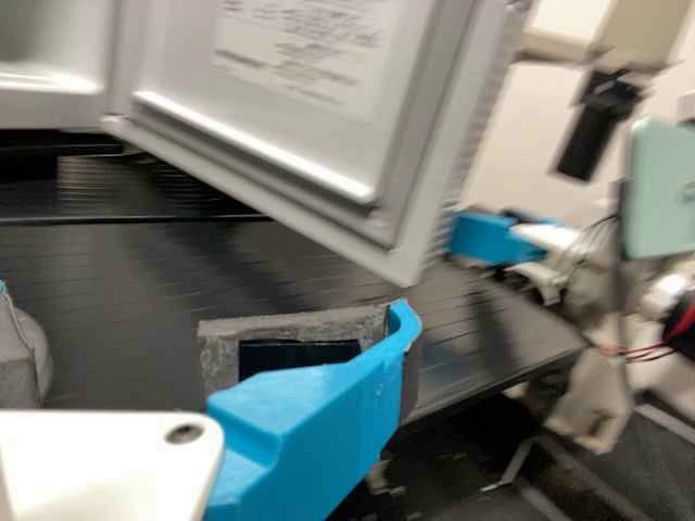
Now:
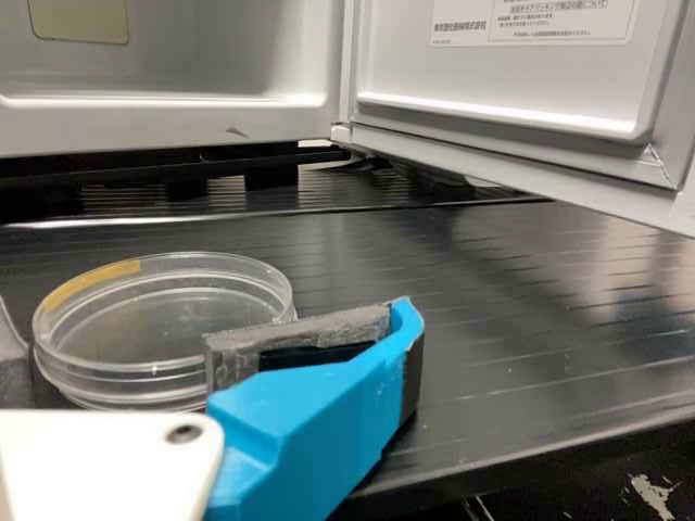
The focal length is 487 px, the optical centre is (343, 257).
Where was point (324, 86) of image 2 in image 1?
[98, 74]
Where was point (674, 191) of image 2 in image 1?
[388, 249]
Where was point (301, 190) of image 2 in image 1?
[60, 184]
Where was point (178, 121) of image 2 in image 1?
out of view
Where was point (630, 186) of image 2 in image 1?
[362, 238]
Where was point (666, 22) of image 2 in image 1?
[396, 115]
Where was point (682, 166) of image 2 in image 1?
[394, 231]
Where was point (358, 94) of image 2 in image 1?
[136, 93]
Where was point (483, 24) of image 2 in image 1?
[260, 65]
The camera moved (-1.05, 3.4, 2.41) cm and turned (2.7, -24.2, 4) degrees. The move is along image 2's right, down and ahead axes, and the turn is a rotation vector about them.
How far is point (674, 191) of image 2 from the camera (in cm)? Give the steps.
In image 1: (388, 249)
Lens distortion: small
Without the rotation = (388, 249) rotated by (-2.7, 24.2, -4) degrees = (618, 261)
Disparity in y = 261 − 191 = 70 px
Pixels from centre = 261 − 257 = 4 px
Depth = (focal length × move down − pixels from centre × move ahead) / disparity = (487 × 3.4 − 4 × 2.41) / 70 = (1655.8 − 9.64) / 70 = 1646.16 / 70 = 23.5 cm
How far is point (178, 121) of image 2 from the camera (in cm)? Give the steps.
In image 1: out of view, so can't triangulate
Depth ≈ 40.4 cm
